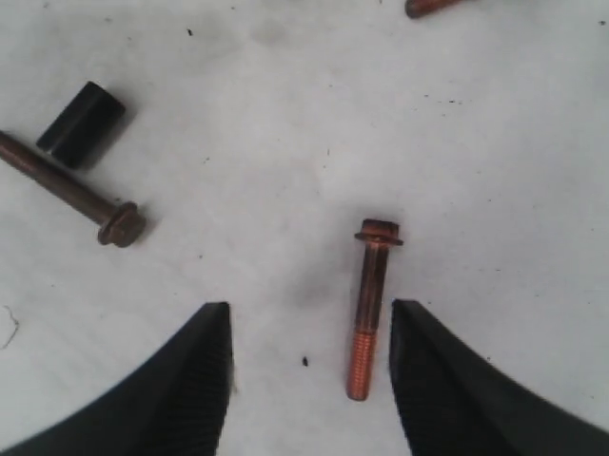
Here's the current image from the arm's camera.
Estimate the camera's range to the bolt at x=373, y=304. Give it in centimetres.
19.2 cm

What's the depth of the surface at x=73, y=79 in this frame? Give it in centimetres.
19.9 cm

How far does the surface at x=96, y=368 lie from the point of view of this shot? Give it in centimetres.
19.2 cm

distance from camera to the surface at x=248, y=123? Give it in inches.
8.0 in

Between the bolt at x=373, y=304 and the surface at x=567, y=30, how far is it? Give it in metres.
0.154 m

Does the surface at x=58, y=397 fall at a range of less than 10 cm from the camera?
nope

